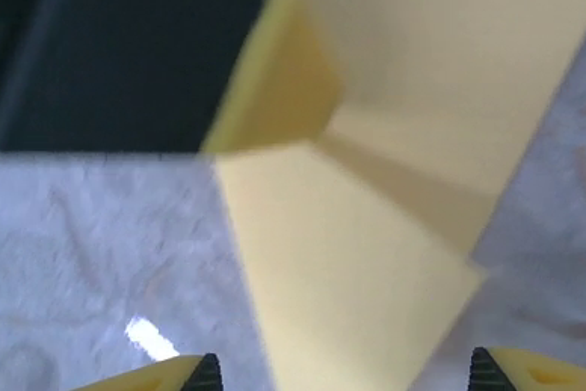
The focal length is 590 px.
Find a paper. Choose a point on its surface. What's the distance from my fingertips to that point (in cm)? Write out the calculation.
Where the fingertips would meet: pixel (345, 379), depth ≈ 9.3 cm
Paper: pixel (358, 292), depth ≈ 17.6 cm
Ahead = object depth - fingertip depth = 17.6 - 9.3 = 8.3 cm
Right of the fingertips ≈ 0.5 cm
Down from the fingertips ≈ 0.5 cm
Total distance = sqrt(ahead^2 + right^2 + down^2) = sqrt(8.3^2 + 0.5^2 + 0.5^2) = 8.3 cm
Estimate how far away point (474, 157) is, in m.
0.176
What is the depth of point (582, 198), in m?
0.165
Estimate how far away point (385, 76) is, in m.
0.189
